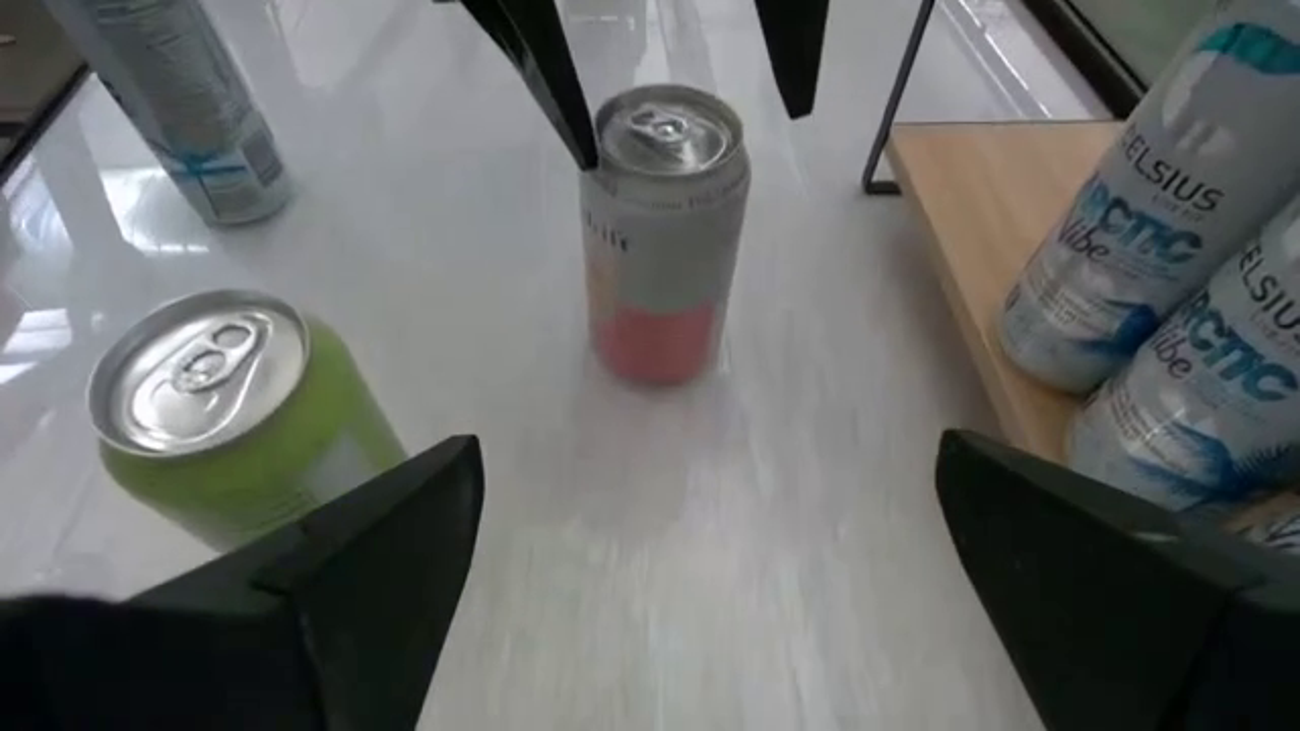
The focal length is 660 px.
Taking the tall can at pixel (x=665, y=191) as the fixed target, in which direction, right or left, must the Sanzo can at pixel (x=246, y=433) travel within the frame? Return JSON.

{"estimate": "right"}

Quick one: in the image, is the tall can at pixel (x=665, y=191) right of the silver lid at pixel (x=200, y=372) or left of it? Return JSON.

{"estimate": "right"}

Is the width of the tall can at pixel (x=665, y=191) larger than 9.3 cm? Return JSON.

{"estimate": false}

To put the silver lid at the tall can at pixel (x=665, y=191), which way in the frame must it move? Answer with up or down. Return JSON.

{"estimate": "up"}

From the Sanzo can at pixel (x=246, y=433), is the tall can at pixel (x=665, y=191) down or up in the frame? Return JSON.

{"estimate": "up"}

